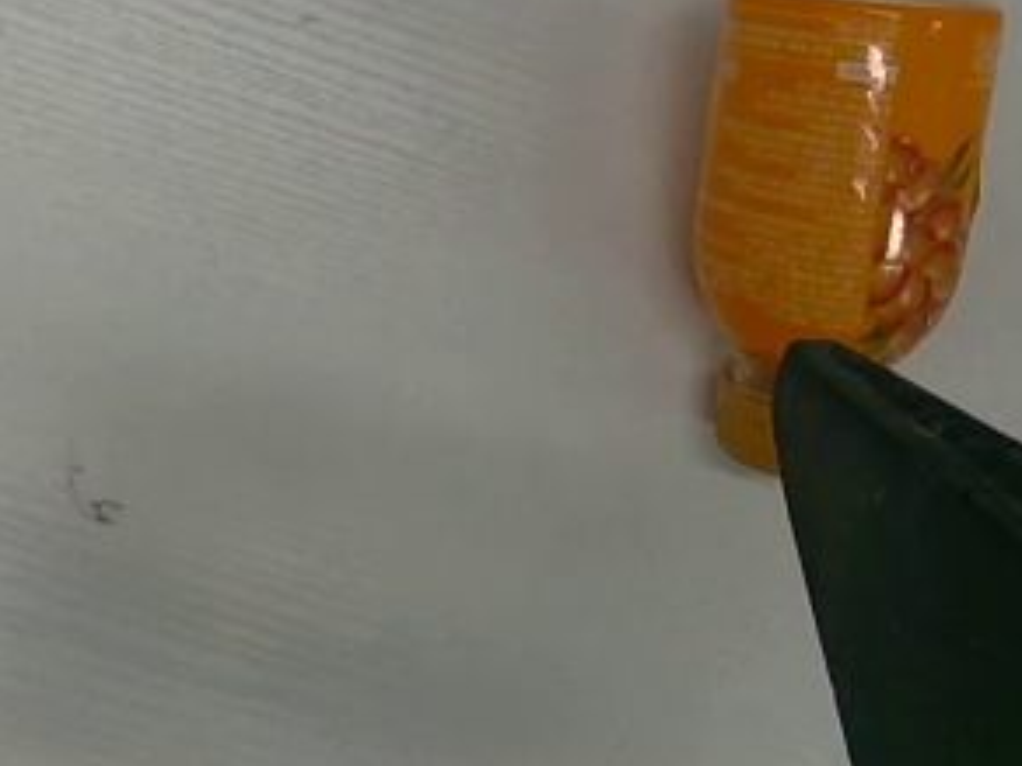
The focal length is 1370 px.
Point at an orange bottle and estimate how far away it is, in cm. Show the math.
Location: (838, 194)
Edges: (699, 213), (965, 251)
Apparent span = sqrt((965 - 699)^2 + (251 - 213)^2) = 269 px
True span ≈ 5.9 cm
Depth = focal length * true span / apparent span = 1370 * 5.9 / 269 = 30.0 cm
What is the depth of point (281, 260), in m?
0.334
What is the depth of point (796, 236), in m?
0.301
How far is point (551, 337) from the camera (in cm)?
34.6
